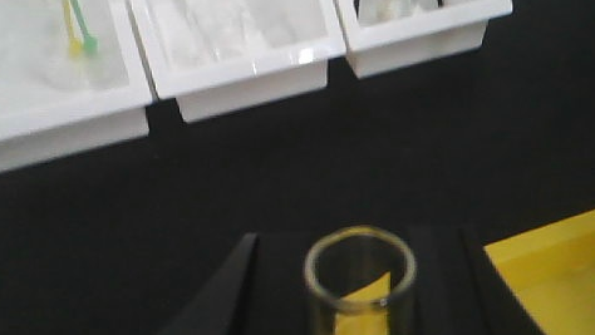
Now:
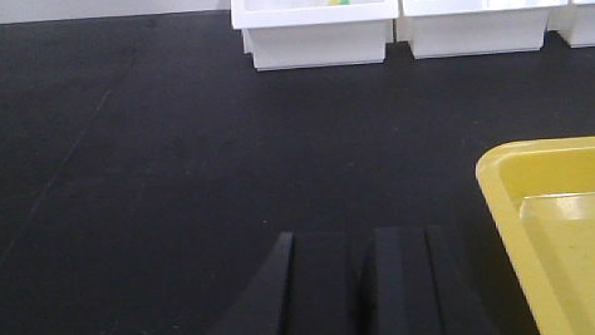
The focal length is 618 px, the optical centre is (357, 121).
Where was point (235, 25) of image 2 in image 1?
out of view
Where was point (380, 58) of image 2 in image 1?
[144, 132]
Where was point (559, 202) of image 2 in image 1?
out of view
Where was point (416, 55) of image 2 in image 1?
[187, 120]
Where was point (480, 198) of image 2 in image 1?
out of view
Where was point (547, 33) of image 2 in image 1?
[332, 62]
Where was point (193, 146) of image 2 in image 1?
out of view
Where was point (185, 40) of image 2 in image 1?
out of view
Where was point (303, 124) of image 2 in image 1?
[51, 277]
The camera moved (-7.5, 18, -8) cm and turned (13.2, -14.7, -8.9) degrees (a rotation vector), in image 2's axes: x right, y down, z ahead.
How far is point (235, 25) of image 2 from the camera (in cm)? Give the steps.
Match in image 1: out of view, so can't triangulate
Depth ≈ 57.0 cm
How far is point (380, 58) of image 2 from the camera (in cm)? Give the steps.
Match in image 1: (144, 132)
Lens distortion: small
Corrected for the turn = (144, 132) rotated by (-13.2, 14.7, 8.9) degrees = (297, 253)
Shift in y = 253 − 58 = 195 px
Pixels from centre = 253 − 121 = 132 px
Depth = (focal length × move down − pixels from centre × move ahead) ÷ shift = (618 × 18 − 132 × (-8)) ÷ 195 = (11124 − (-1056)) ÷ 195 = 12180 ÷ 195 = 62.5 cm
